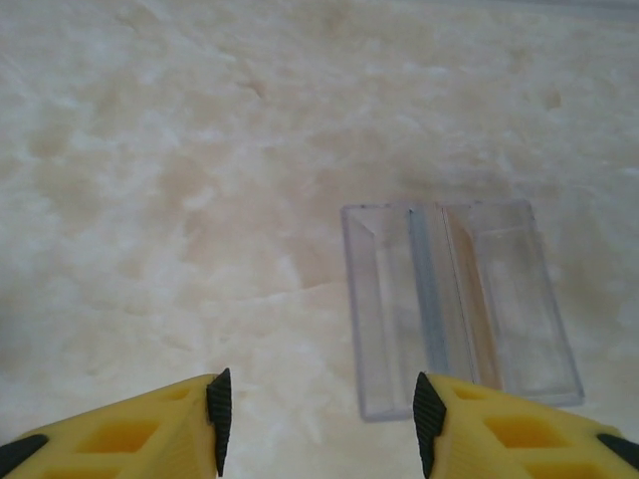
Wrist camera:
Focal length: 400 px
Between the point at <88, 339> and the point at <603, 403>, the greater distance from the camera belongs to the point at <88, 339>.
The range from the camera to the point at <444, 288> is 24.4 centimetres.
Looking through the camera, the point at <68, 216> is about 30.3 centimetres away.
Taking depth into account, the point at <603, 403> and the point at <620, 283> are 7.0 centimetres apart.
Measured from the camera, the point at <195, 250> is 27.7 centimetres away.
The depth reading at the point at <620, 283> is 23.1 centimetres.
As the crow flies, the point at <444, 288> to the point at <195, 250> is 16.9 centimetres.
